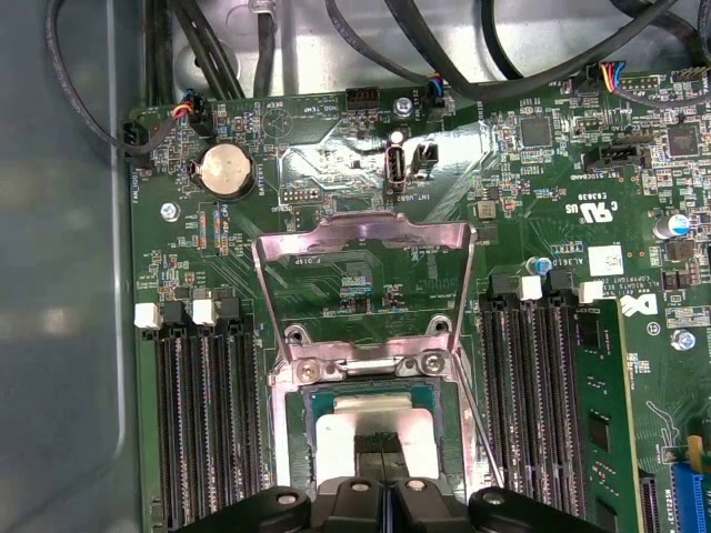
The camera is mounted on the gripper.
Operator: In a vertically flipped version of this photo, is the chip near 534,128 on the right or left?
Robot: Right.
Operator: Looking at this photo directly, which side of the picture is the green motherboard near 576,188 on, left or right?
Robot: Right.
